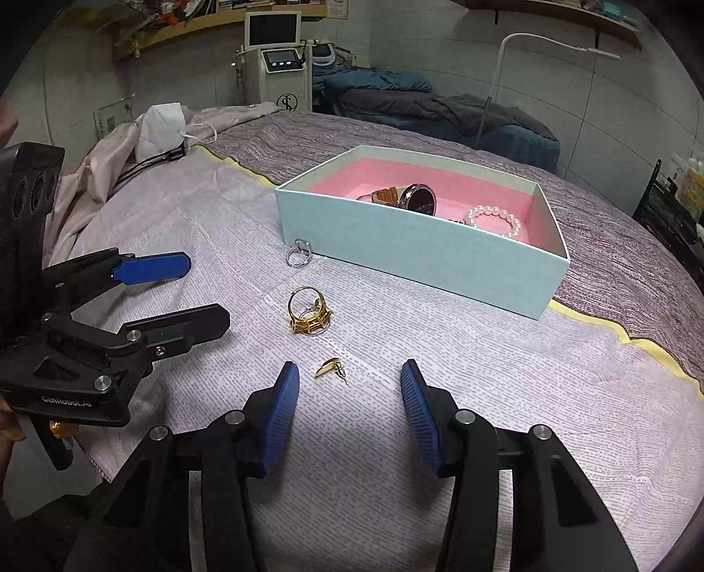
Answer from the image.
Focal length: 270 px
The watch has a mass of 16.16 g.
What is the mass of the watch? The watch has a mass of 16.16 g.
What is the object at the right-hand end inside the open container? It is a bracelet of white, pearl-like beads.
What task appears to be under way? Sorting jewellery into a box
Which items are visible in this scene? Open box, watch, pearl bracelet, jewellery pieces, cloth, grippers, bed, machine with screen
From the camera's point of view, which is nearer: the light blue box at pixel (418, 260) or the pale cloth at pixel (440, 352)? The pale cloth
